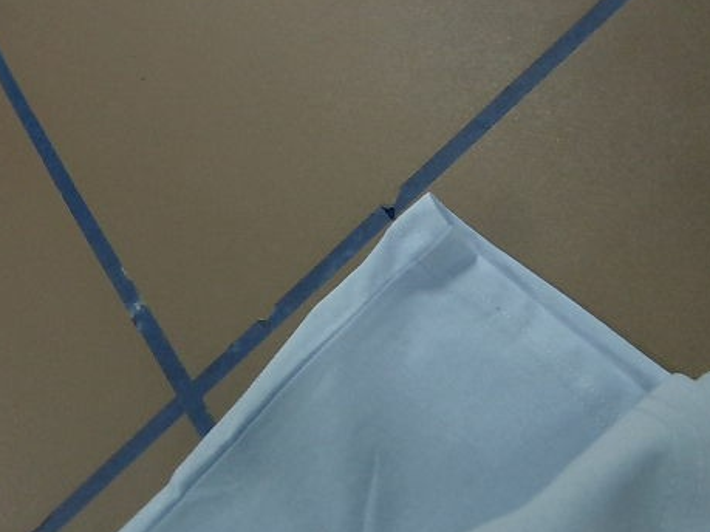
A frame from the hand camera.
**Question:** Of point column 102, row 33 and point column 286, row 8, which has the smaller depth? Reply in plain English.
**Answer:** That's point column 286, row 8.

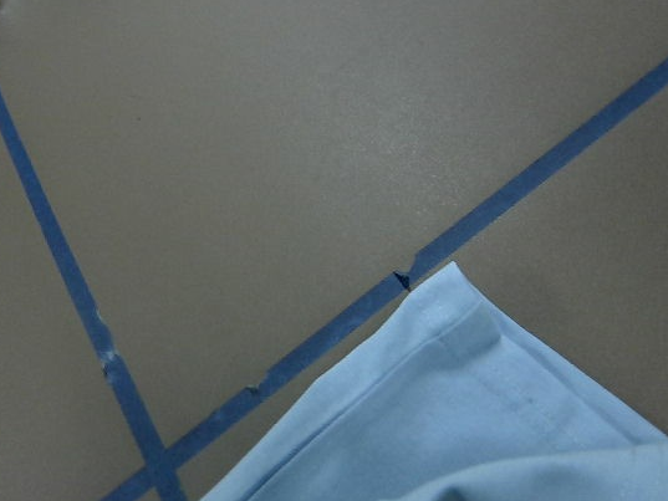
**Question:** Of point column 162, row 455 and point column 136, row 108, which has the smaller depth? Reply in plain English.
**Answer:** That's point column 162, row 455.

